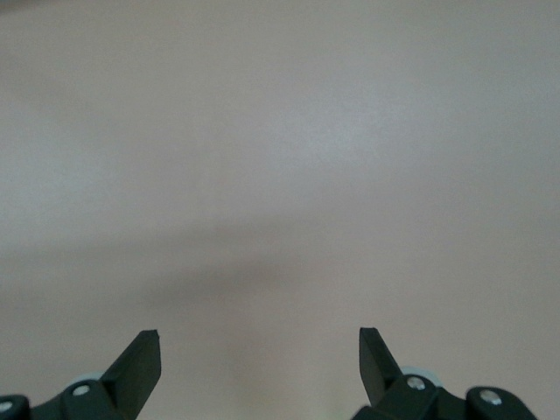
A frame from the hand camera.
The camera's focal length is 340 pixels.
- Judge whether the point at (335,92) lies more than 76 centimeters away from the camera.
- no
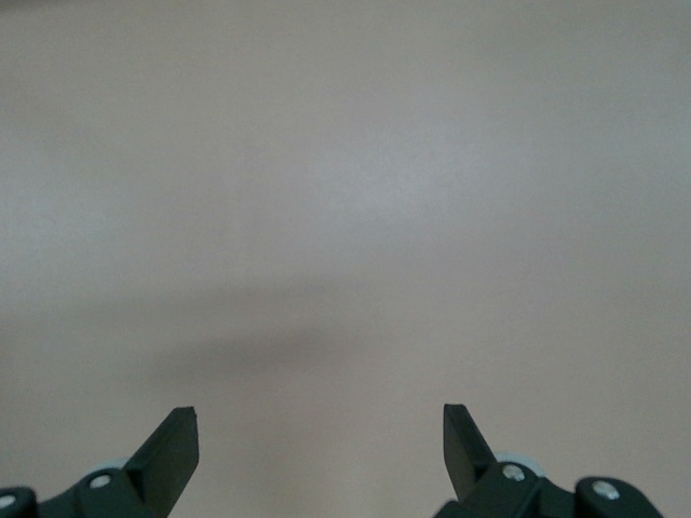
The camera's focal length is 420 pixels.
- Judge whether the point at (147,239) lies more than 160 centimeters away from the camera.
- no
